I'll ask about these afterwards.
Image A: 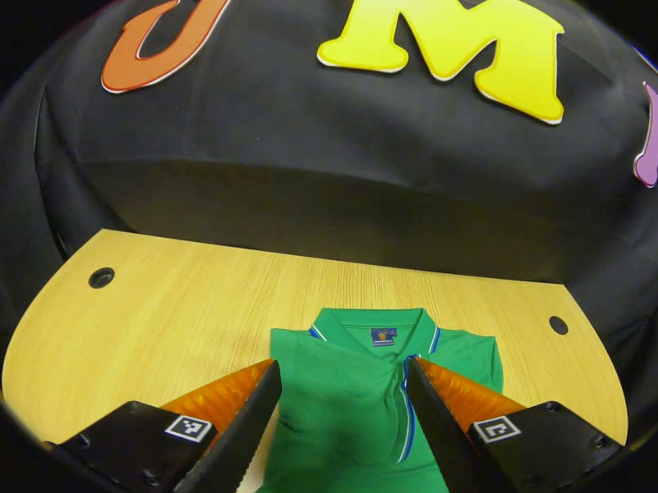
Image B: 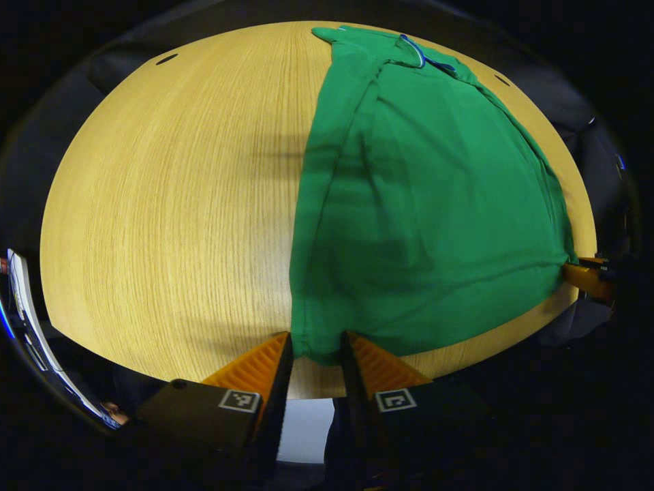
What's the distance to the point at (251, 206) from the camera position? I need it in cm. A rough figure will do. 14cm
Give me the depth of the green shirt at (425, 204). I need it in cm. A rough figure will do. 15cm
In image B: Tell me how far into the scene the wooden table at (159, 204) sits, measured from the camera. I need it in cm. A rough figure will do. 13cm
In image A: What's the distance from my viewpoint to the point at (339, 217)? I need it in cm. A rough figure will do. 40cm
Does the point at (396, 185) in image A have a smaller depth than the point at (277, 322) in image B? No
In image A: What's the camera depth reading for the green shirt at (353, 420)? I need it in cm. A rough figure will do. 22cm
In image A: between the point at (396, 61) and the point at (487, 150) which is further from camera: The point at (487, 150)
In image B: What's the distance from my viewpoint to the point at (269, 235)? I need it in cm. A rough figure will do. 14cm
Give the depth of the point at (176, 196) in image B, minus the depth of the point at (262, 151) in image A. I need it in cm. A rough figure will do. -20cm
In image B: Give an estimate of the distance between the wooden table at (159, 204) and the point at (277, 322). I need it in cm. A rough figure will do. 14cm
